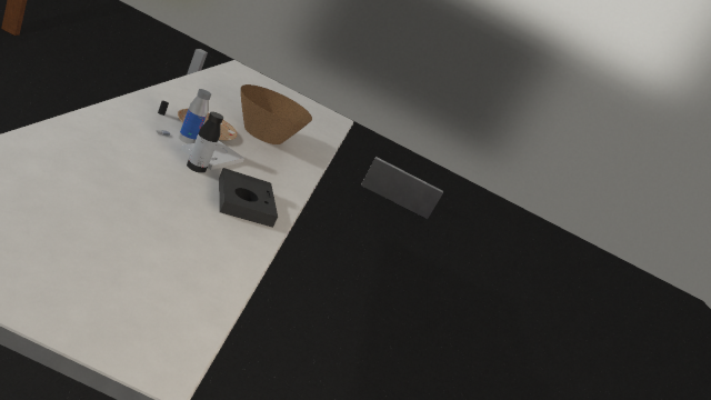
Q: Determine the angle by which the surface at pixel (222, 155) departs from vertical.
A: 86°
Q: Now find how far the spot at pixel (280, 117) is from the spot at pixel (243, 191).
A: 351 millimeters
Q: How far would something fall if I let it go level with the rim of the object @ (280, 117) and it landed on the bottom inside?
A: 96 millimeters
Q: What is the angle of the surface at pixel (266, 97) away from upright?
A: 25°
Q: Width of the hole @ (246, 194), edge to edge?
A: 52 millimeters
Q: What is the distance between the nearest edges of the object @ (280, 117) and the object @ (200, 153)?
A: 269 millimeters
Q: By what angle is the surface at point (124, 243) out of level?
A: 0°
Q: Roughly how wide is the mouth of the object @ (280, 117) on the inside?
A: 215 millimeters
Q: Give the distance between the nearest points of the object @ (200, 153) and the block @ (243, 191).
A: 31 millimeters
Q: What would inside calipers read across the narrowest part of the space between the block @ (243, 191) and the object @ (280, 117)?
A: 270 millimeters
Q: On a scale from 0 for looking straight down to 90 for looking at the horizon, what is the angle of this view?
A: 69°
